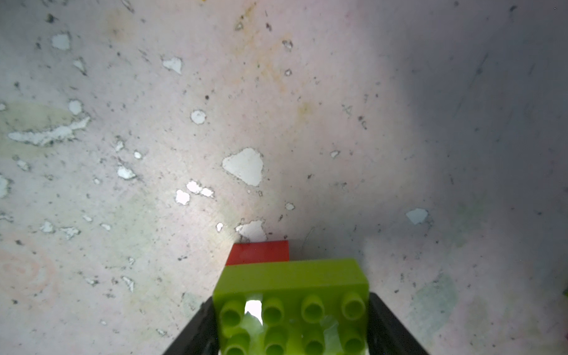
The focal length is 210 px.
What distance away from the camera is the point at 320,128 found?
10.8 centimetres

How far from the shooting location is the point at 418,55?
0.335 ft

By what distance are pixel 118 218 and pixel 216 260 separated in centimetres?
5.7

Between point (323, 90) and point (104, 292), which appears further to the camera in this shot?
point (104, 292)

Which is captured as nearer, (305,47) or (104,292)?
(305,47)

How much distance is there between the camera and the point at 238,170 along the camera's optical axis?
0.11 m

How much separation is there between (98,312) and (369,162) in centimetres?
18.1

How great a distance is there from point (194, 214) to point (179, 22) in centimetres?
8.6

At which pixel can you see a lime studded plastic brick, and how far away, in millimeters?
(290, 310), 81 millimeters

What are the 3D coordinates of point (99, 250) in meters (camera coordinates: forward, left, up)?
(0.119, 0.104, -0.038)

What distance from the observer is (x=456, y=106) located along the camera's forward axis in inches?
4.24

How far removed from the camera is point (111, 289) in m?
0.12

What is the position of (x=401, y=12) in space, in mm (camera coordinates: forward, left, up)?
(98, -54, 71)

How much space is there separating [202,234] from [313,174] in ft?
0.23

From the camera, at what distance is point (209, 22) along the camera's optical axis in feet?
0.32

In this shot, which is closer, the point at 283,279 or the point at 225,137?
the point at 283,279

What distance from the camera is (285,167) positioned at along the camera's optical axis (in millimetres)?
112

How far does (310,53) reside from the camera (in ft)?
0.33
